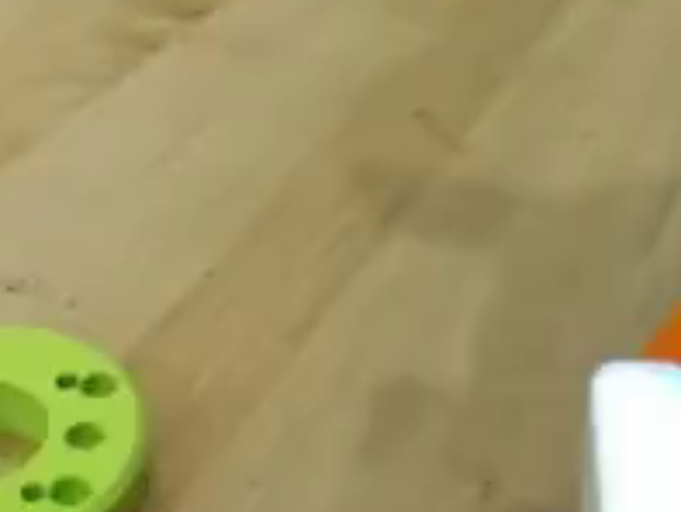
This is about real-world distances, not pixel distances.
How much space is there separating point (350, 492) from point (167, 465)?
0.054 meters

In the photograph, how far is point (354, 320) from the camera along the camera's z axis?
0.432 metres

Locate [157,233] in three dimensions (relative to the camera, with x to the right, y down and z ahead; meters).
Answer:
(-0.064, -0.008, 0.464)

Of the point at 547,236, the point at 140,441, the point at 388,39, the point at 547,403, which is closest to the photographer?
the point at 140,441

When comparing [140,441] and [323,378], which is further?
[323,378]

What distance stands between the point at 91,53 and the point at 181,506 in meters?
0.257

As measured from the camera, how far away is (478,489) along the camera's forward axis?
0.377 metres

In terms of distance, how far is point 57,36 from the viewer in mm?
570

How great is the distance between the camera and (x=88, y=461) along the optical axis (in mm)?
351

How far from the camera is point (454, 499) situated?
0.373 metres

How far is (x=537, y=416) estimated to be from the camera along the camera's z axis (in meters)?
0.400

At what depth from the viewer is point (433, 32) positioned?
595 millimetres

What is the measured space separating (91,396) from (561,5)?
35.2 cm

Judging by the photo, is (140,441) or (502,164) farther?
(502,164)

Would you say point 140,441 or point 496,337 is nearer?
point 140,441

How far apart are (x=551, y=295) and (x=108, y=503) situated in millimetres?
177

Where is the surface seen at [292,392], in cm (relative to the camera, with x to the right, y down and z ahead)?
(-1.4, 4.3, 40.4)

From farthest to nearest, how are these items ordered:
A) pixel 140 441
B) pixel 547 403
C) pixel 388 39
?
pixel 388 39, pixel 547 403, pixel 140 441

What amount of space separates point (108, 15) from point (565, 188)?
0.752ft

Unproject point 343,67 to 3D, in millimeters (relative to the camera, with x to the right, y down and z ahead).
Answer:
(2, -84, 565)

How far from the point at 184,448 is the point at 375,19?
28.3 centimetres

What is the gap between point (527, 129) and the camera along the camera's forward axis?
532mm

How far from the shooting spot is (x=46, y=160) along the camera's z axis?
0.496 metres
